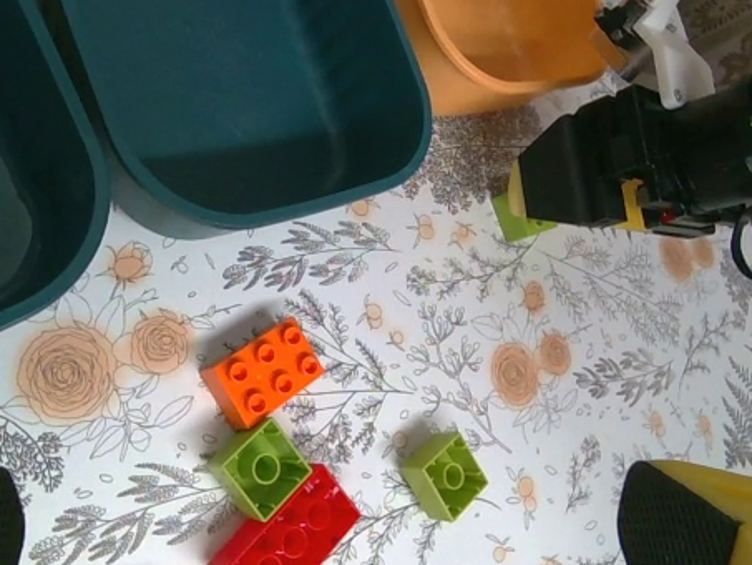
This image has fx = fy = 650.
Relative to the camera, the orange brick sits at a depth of 29.3 cm.
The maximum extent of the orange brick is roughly 5.0 cm.
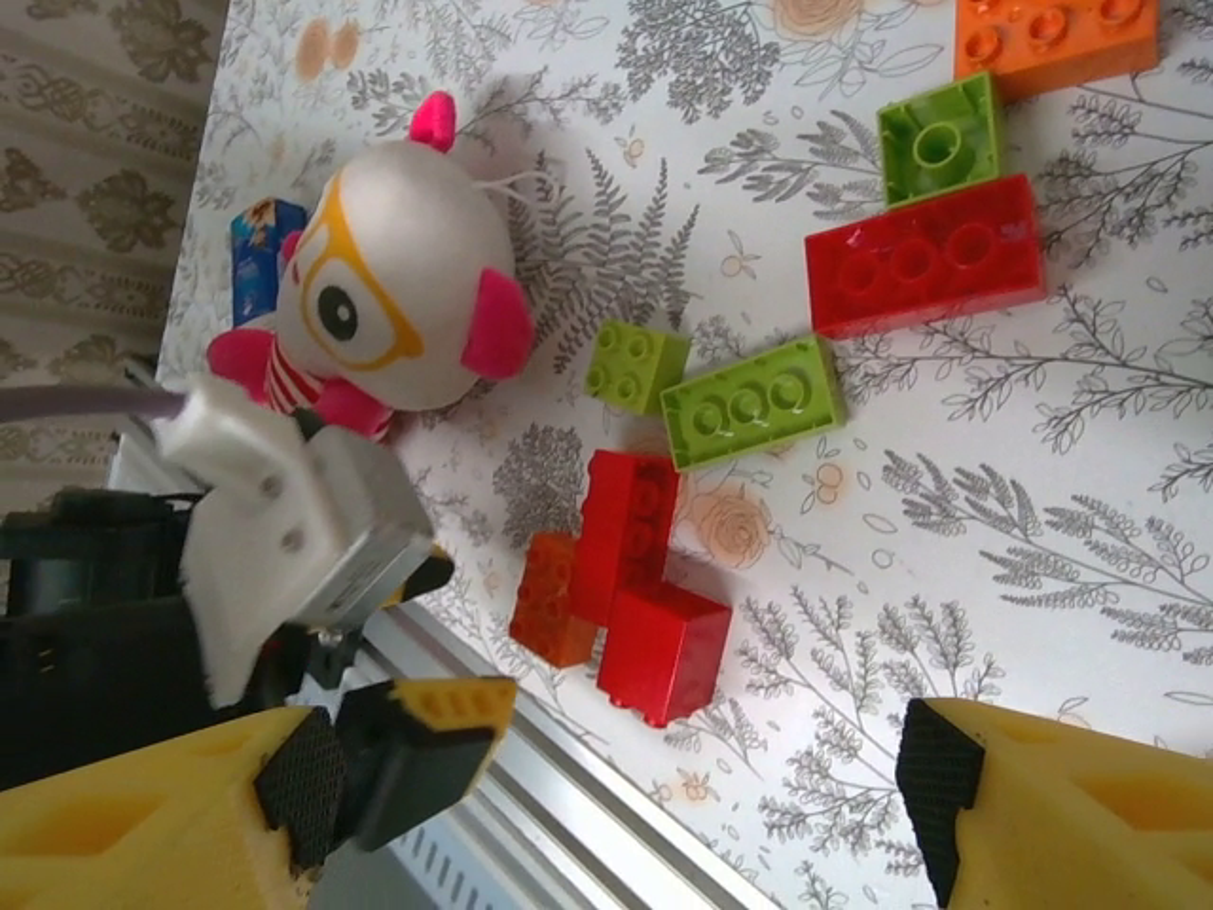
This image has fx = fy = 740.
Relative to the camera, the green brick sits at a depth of 26.3 cm.
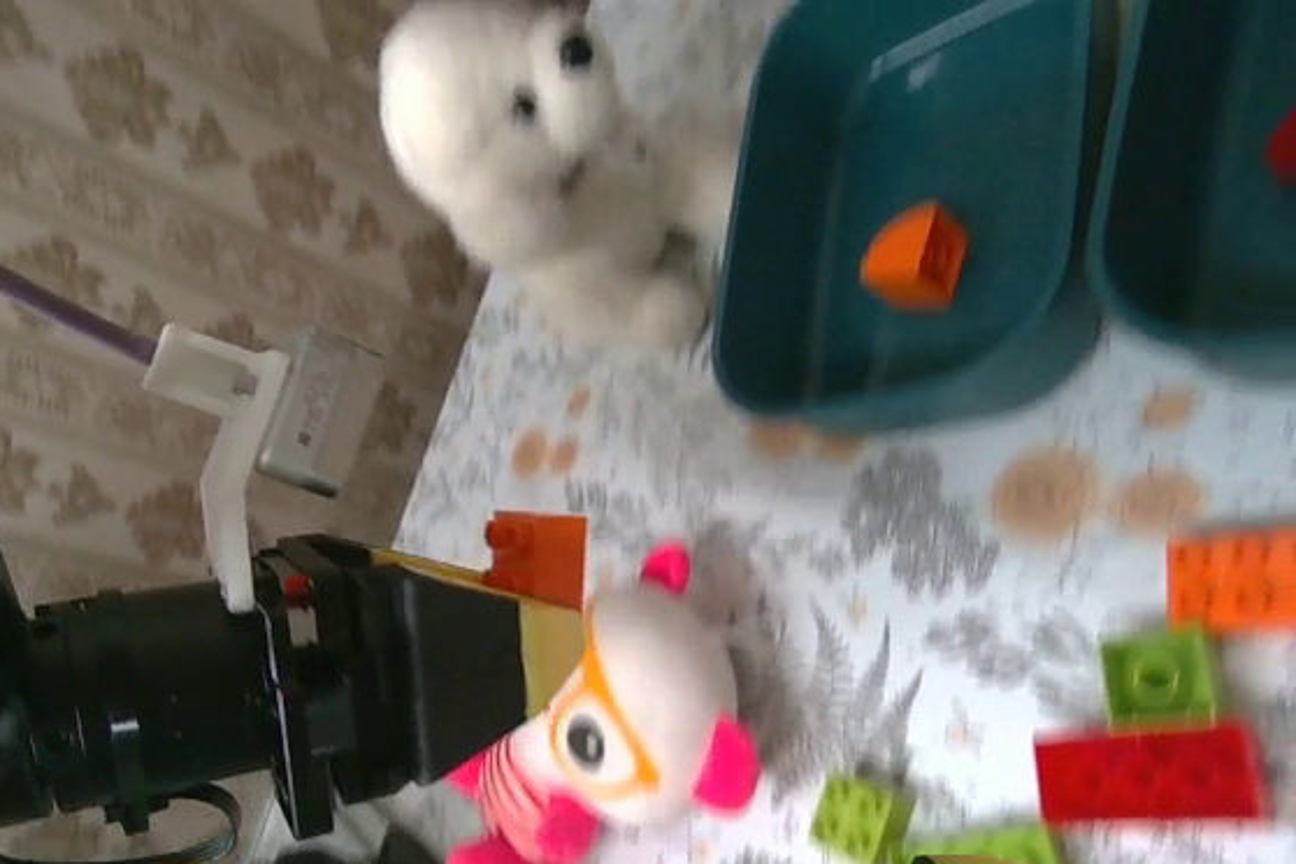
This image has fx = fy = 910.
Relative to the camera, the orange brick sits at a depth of 40.5 cm.
